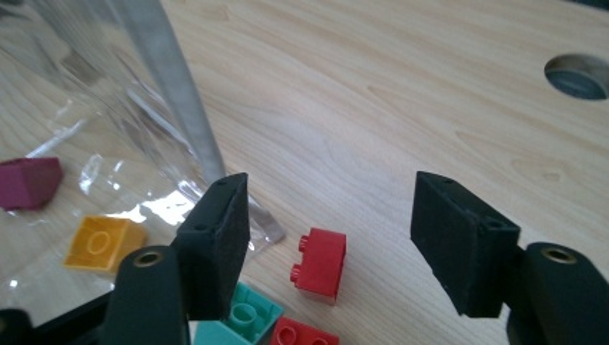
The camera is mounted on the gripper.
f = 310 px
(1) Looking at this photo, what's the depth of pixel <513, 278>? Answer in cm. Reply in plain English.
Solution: Maybe 6.9 centimeters.
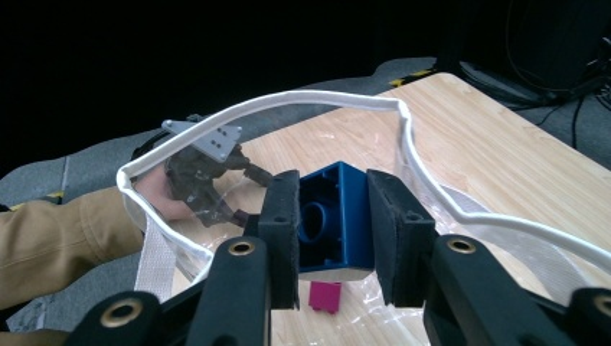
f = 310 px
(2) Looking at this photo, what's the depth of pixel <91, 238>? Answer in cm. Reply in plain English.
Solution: Maybe 37.1 centimeters.
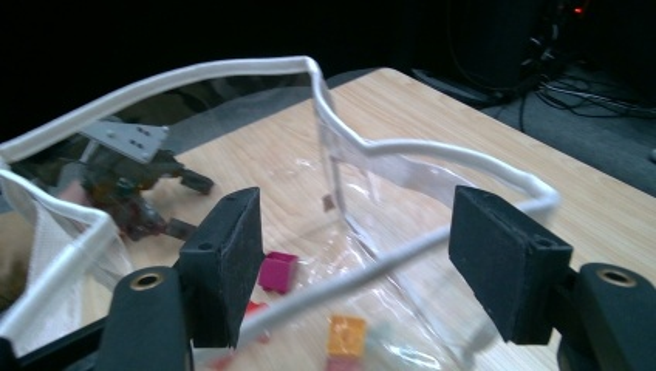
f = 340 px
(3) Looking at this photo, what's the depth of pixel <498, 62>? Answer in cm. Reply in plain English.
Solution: Maybe 148.8 centimeters.
